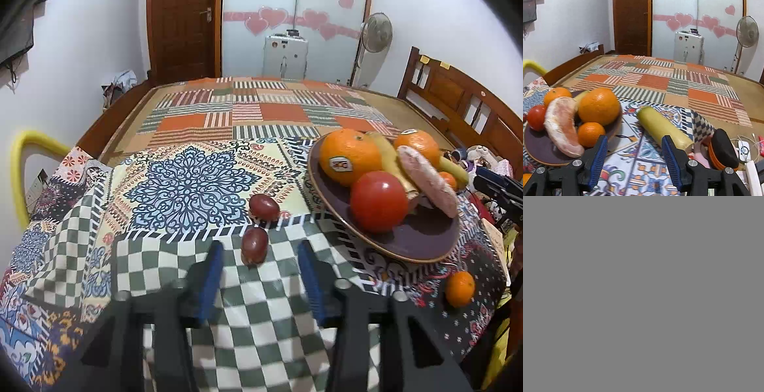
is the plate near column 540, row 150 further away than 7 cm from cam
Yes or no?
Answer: yes
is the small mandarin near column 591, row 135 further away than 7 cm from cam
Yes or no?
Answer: yes
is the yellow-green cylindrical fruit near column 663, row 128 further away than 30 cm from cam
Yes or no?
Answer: no
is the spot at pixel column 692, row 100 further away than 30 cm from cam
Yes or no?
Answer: yes
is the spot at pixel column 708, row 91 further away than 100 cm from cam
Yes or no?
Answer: no
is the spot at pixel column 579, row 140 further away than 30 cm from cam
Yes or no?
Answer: no
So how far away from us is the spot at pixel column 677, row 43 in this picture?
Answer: 153.9 cm
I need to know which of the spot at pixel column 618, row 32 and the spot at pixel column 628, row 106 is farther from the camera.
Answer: the spot at pixel column 618, row 32
